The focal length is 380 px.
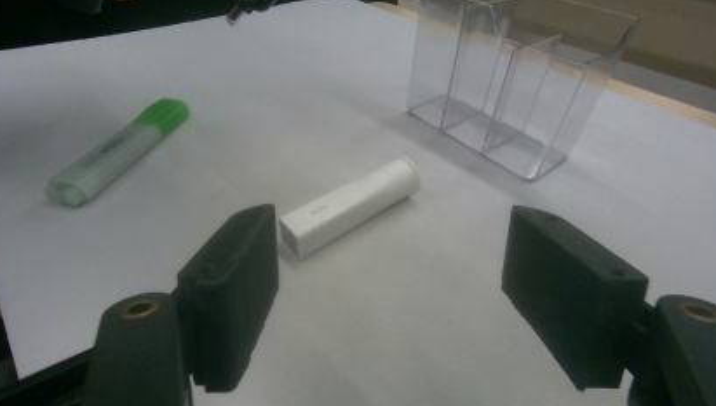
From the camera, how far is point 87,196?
22.6 cm

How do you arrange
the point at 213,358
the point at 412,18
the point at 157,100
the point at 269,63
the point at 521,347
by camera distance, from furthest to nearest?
1. the point at 412,18
2. the point at 269,63
3. the point at 157,100
4. the point at 521,347
5. the point at 213,358

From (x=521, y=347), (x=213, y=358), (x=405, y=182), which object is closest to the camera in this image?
(x=213, y=358)

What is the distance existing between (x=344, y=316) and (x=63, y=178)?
0.187 meters

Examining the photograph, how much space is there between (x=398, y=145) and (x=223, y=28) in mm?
306

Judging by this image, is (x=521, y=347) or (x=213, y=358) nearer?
(x=213, y=358)

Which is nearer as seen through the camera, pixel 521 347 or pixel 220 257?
pixel 220 257

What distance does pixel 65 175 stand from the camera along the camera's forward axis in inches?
8.87

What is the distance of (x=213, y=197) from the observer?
0.786ft

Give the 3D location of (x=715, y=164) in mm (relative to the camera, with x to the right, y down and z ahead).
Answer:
(282, -30, 298)

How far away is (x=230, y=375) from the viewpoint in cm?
6.8

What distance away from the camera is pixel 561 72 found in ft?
0.714

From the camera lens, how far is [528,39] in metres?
0.283

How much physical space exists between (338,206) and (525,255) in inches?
5.06

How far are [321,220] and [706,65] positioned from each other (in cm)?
169.1

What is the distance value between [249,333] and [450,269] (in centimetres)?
14.9

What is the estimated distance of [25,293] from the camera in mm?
182

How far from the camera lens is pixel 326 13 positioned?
529 mm

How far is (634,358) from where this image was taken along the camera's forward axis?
0.218 ft

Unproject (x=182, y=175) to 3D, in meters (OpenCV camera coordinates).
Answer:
(-0.119, -0.019, 0.254)

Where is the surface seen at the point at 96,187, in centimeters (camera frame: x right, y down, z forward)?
(-16.1, -1.0, 23.1)

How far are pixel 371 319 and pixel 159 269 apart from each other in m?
0.114

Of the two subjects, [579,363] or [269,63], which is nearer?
[579,363]
